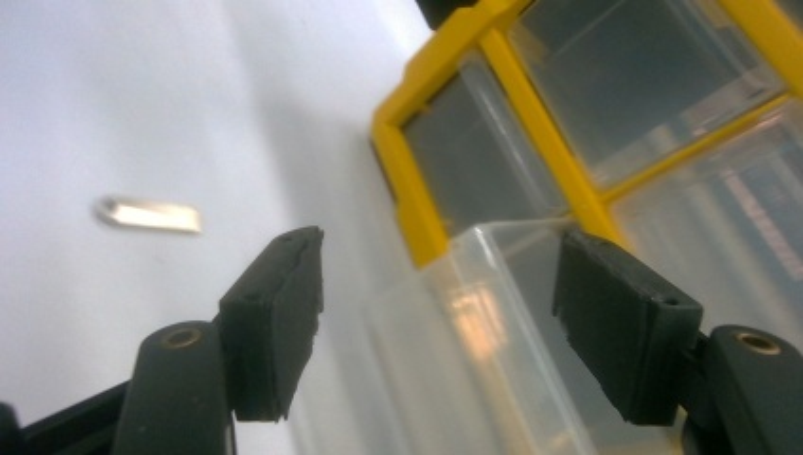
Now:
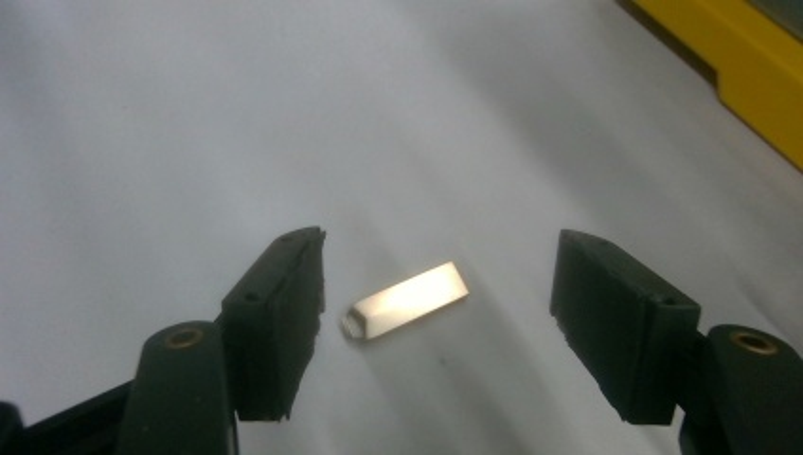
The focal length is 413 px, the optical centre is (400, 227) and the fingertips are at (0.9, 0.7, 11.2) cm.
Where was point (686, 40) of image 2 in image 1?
[389, 176]
